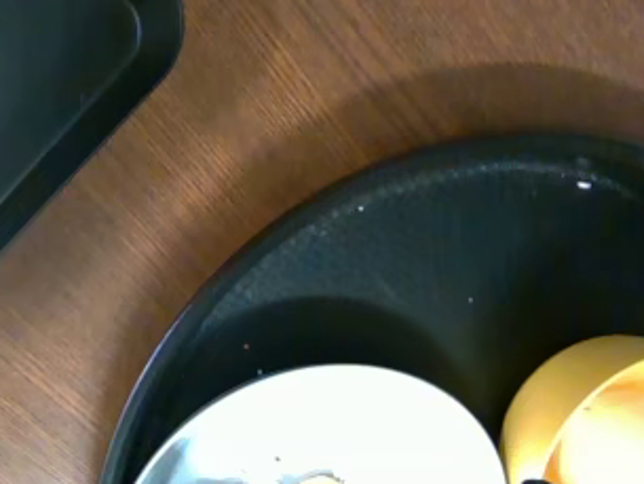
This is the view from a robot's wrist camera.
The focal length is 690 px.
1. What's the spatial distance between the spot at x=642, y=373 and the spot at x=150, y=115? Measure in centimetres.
Around 25.2 cm
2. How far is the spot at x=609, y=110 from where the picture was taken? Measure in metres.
Around 0.331 m
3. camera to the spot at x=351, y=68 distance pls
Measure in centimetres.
Around 28.6 cm
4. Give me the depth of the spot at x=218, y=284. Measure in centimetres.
Around 27.5 cm
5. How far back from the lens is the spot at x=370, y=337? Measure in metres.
Around 0.314 m
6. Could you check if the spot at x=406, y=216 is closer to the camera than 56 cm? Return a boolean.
True
